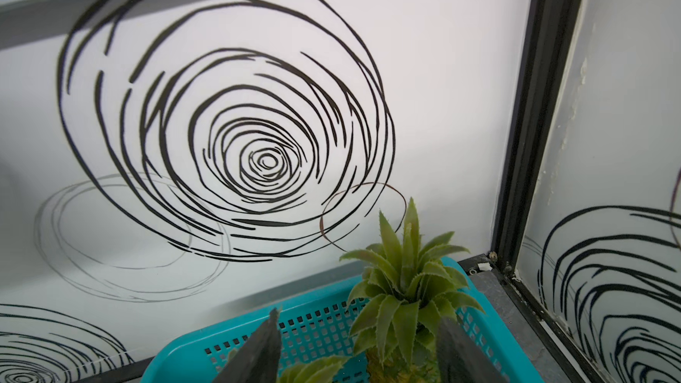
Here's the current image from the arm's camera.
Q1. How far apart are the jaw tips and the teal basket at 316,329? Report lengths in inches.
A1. 9.9 in.

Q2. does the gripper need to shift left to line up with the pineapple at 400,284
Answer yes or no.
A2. No.

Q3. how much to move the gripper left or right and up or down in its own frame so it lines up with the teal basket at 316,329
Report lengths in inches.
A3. 2.1 in to the left, then 7.9 in down.

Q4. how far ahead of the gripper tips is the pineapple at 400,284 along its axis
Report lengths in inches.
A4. 3.1 in.

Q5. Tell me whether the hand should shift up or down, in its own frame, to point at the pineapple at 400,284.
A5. Down.

